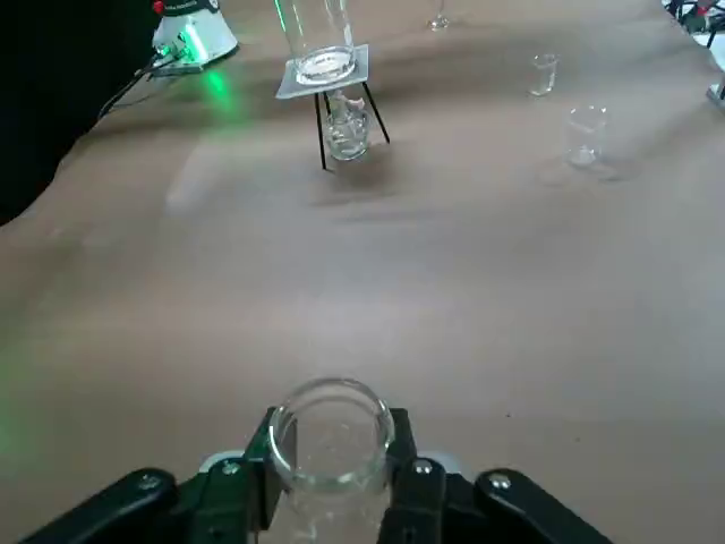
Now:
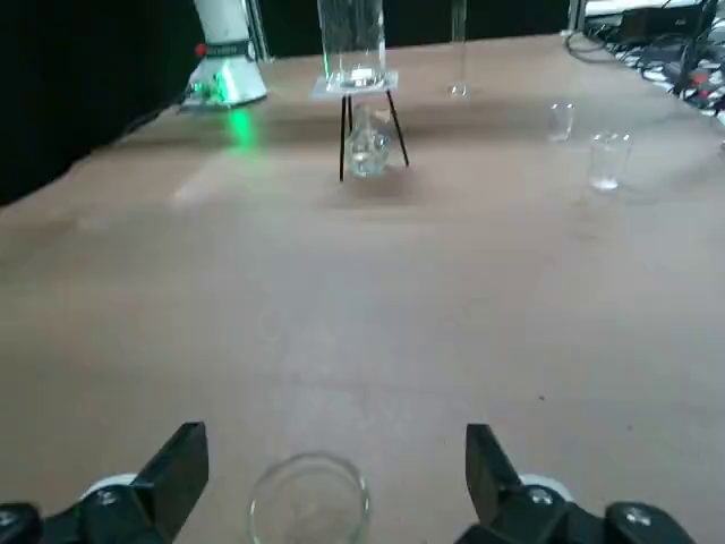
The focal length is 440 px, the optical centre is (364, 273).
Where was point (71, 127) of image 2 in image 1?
[49, 123]
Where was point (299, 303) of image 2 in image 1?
[299, 324]
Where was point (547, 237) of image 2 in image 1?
[524, 230]
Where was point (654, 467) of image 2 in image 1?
[596, 474]
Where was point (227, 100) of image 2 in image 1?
[197, 60]
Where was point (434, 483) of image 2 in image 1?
hidden
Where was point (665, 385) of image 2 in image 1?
[615, 394]
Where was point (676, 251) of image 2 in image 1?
[644, 239]
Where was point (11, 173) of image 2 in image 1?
[5, 188]
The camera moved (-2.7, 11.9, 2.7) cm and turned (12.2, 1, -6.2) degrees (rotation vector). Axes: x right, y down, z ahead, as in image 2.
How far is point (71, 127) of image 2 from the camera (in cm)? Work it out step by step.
Match in image 1: (49, 123)
Lens distortion: small
Corrected for the turn = (49, 123) rotated by (-12.2, -1, 6.2) degrees = (67, 189)
Shift in y = 189 - 127 = 62 px
Pixels from centre = 189 - 273 = -84 px
Depth = (focal length · move down - pixels from centre · move ahead) / shift = (440 · 11.9 - (-84) · 2.7) / 62 = (5236 - (-226.8)) / 62 = 5462.8 / 62 = 88.1 cm
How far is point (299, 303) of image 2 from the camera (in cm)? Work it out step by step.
Match in image 1: (299, 324)
Lens distortion: small
Corrected for the turn = (299, 324) rotated by (-12.2, -1, 6.2) degrees = (277, 415)
Shift in y = 415 - 303 = 112 px
Pixels from centre = 415 - 273 = 142 px
Depth = (focal length · move down - pixels from centre · move ahead) / shift = (440 · 11.9 - 142 · 2.7) / 112 = (5236 - 383.4) / 112 = 4852.6 / 112 = 43.3 cm
